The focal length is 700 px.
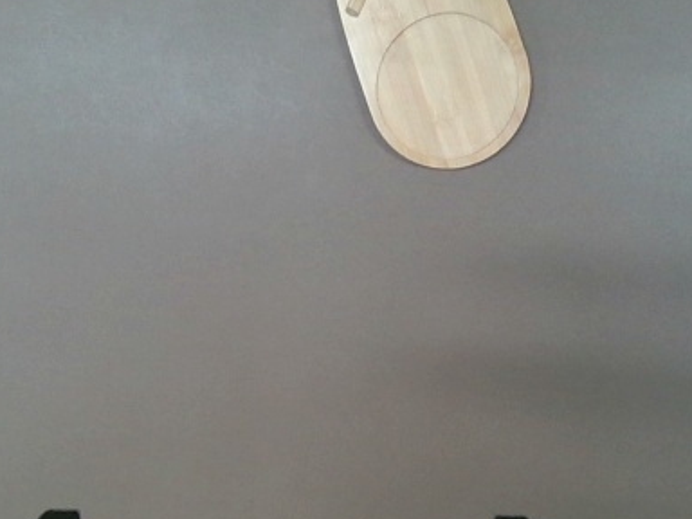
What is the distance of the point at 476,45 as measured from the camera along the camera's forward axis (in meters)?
0.589

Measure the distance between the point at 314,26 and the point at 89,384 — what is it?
0.388 meters

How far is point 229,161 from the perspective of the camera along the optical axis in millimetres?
620

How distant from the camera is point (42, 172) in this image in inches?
24.67

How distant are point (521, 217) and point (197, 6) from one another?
33.4cm

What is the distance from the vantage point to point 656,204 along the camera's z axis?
61.3 centimetres

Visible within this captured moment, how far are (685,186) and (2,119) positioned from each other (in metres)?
0.603

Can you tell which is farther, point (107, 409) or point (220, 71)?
point (107, 409)

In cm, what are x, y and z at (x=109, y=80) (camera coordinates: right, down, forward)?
(-20.8, -15.7, 61.3)

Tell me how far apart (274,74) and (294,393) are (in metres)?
0.288

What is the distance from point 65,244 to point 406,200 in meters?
0.312

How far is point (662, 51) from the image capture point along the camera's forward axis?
0.594m

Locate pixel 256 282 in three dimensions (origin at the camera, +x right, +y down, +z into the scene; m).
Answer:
(-0.081, 0.021, 0.634)

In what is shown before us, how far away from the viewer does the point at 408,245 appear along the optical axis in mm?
625

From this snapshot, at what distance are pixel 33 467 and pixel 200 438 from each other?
0.564ft

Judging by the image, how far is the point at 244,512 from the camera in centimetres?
66.8

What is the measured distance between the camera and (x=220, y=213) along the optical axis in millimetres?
627

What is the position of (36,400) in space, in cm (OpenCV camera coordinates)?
(-29.8, 13.6, 65.8)

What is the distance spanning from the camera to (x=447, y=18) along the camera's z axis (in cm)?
58.6

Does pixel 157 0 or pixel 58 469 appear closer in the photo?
pixel 157 0

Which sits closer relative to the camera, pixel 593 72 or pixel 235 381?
pixel 593 72
